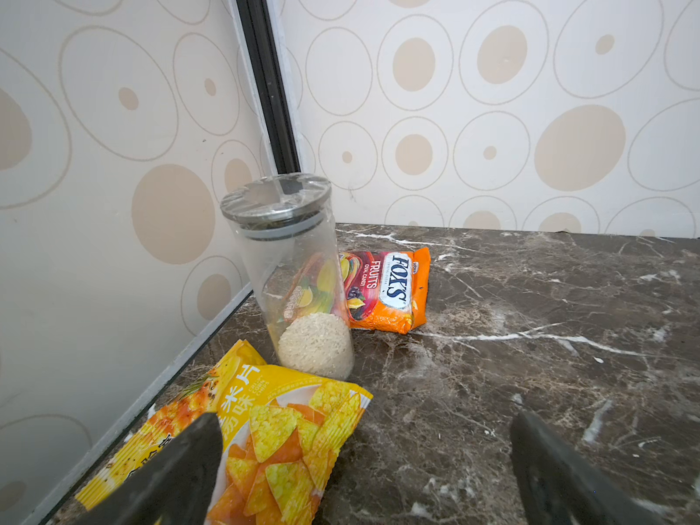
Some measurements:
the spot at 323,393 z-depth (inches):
8
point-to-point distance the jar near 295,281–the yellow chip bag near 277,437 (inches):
4
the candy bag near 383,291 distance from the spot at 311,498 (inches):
7
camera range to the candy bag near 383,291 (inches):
12
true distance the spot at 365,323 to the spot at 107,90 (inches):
12
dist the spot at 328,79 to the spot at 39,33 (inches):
12
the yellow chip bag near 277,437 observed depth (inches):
7
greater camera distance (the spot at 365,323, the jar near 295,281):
spot at 365,323
